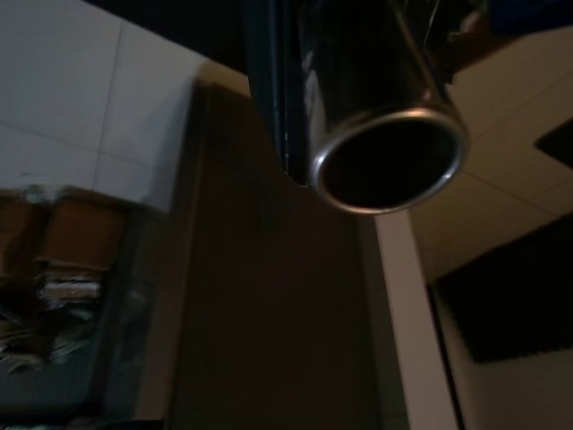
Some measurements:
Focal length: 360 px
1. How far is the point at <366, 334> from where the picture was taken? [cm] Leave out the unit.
83.6
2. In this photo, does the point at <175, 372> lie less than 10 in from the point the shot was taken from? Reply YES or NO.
NO
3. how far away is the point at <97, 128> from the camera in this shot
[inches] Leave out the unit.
40.8
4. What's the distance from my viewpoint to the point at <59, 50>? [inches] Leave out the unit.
33.1
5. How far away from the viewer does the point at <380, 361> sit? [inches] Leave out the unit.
31.9
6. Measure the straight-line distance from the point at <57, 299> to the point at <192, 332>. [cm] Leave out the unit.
92.0
